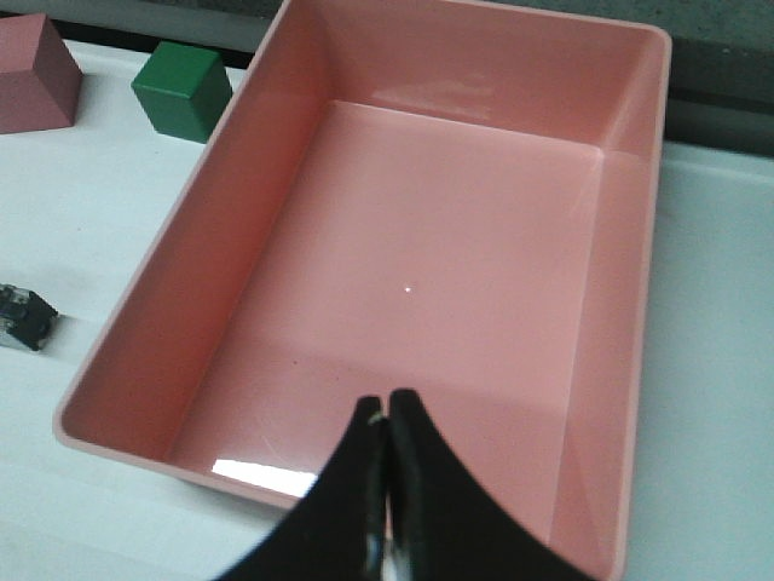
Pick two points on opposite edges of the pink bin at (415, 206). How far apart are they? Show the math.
True span ≈ 23.6 cm
Edges: (180, 200), (643, 307)
Apparent span = √((643 - 180)² + (307 - 200)²) = 475 px
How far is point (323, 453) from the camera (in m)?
0.343
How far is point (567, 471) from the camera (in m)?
0.319
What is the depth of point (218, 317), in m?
0.370
